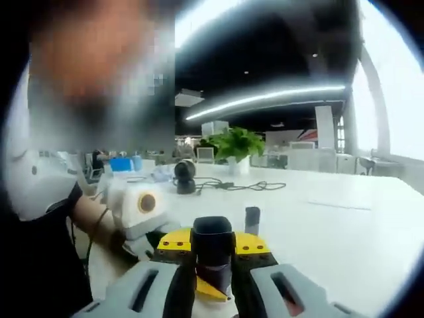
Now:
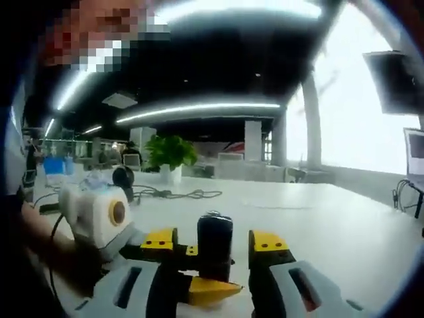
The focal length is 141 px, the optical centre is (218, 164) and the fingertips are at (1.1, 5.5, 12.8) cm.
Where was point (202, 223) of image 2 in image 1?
[198, 224]
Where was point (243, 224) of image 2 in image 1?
[294, 222]
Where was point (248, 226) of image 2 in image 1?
[298, 225]
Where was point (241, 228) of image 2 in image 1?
[289, 227]
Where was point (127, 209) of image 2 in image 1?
[160, 200]
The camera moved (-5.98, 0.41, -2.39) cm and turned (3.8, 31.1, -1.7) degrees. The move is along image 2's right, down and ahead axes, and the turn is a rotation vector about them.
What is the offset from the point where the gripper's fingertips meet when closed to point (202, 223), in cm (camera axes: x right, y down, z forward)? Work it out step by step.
Same point in image 1: (198, 224)
Lens distortion: small
Without the rotation = (198, 224) rotated by (-3.8, -31.1, 1.7) degrees = (97, 253)
Parallax in x = 97 - 202 = -105 px
Pixels from centre = 97 - 218 = -121 px
Depth = (focal length × move right - pixels from centre × move ahead) / parallax = (141 × (-5.98) - (-121) × (-2.39)) / (-105) = (-843.18 - 289.19) / (-105) = -1132.37 / (-105) = 10.8 cm
Right of the camera ≈ -1.4 cm
Down from the camera ≈ 4.9 cm
Offset = (right, down, depth) - fingertips = (-1.4, 4.9, 10.8) - (1.1, 5.5, 12.8) = (-2.5, -0.6, -2.0) cm
Is that point where the fingertips would close? maybe
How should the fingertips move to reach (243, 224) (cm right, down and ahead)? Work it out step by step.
Same point in image 1: (294, 222)
Lens distortion: too large to triangulate
Depth by eye ≈ 35.8 cm
Right of the camera ≈ 6.8 cm
Down from the camera ≈ 16.8 cm
Offset = (right, down, depth) - fingertips = (6.8, 16.8, 35.8) - (1.1, 5.5, 12.8) = (5.7, 11.3, 23.0) cm
Is that point where the fingertips would close? no
